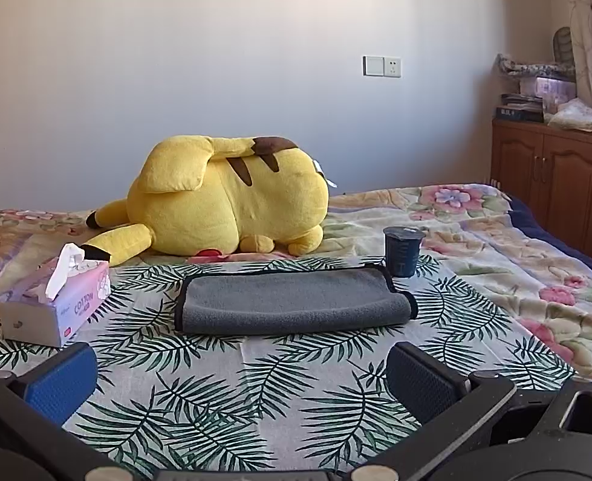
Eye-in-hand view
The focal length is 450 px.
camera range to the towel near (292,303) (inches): 22
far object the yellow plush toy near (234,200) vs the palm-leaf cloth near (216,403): yellow plush toy
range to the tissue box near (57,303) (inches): 17
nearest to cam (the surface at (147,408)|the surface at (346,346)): surface at (147,408)
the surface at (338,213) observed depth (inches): 43
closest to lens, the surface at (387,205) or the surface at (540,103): surface at (387,205)
